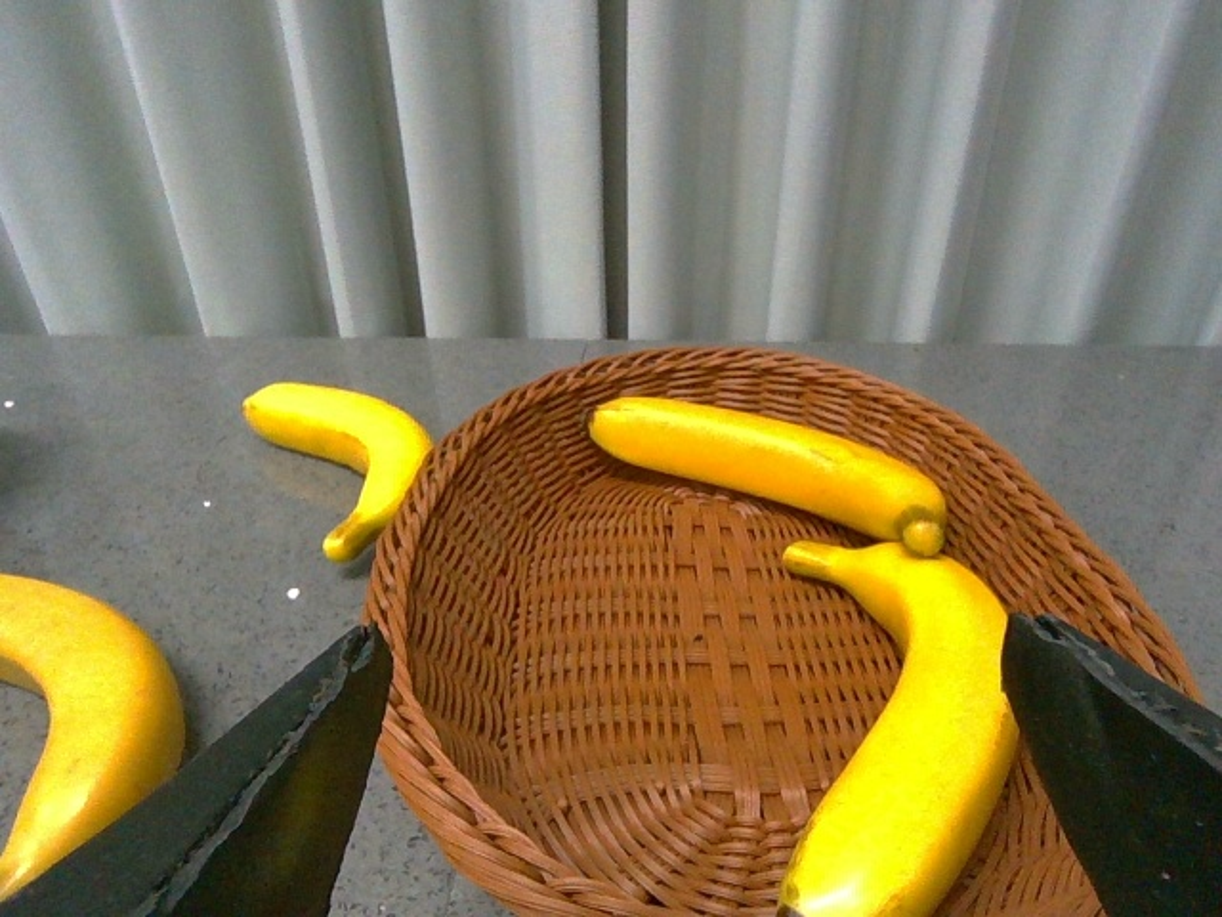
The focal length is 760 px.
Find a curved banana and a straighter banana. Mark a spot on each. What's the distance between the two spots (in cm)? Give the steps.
Curved banana: pixel (927, 726), depth ≈ 22.8 cm
Straighter banana: pixel (762, 459), depth ≈ 37.7 cm
Offset across the image ≈ 8.5 cm
Depth offset = 37.7 − 22.8 = 14.9 cm
Distance = √(offset across the image² + depth offset²) = √(8.5² + 14.9²) = 17.2 cm
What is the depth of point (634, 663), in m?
0.302
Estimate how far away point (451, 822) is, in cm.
18.0
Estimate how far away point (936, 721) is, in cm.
23.0
